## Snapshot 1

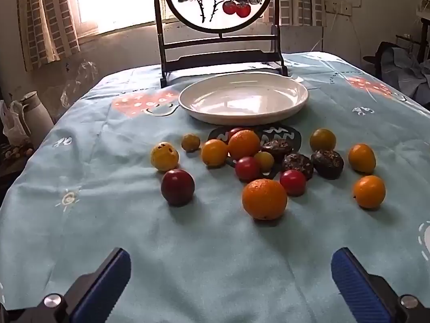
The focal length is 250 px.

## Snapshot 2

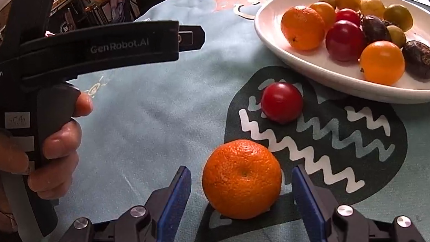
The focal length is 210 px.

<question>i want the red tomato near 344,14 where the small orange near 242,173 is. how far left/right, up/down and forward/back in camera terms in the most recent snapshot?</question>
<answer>left: 5 inches, down: 6 inches, back: 4 inches</answer>
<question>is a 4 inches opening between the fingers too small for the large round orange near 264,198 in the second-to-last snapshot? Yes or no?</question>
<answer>no</answer>
